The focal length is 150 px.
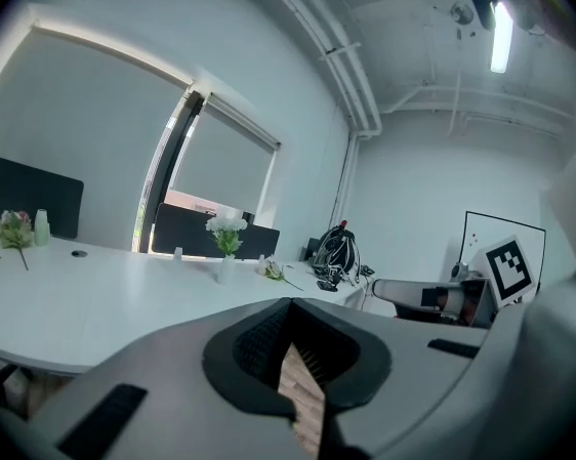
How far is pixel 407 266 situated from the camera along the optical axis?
1.661m

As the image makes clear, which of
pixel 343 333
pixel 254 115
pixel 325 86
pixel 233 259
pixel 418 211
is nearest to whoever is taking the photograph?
pixel 343 333

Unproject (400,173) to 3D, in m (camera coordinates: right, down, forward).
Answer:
(1.574, -0.781, 1.813)

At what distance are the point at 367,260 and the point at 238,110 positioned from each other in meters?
2.185

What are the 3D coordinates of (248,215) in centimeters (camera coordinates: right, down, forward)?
(-34.3, -12.4, 131.7)

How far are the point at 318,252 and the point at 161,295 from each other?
113.5 cm

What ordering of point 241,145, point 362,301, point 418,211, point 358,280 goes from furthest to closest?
point 362,301, point 418,211, point 358,280, point 241,145

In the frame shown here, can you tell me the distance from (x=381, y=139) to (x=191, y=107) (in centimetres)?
250.8

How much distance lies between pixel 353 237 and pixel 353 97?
1.661 m

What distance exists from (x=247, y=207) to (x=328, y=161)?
110.8 centimetres

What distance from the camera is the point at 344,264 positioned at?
1.179 metres

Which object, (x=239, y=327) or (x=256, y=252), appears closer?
(x=239, y=327)

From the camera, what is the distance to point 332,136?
5.383 feet

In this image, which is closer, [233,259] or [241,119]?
[233,259]

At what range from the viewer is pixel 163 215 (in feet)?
1.914

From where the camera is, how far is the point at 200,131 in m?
0.805

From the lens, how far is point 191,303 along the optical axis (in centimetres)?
40.2

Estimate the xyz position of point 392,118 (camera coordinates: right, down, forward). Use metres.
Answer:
(1.704, -1.815, 1.896)

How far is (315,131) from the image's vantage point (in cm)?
137.7

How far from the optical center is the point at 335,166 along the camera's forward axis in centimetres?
182.8

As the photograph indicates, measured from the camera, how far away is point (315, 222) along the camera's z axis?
1.704 meters

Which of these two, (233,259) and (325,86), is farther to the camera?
(325,86)

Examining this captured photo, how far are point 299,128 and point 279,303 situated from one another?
145.6 cm
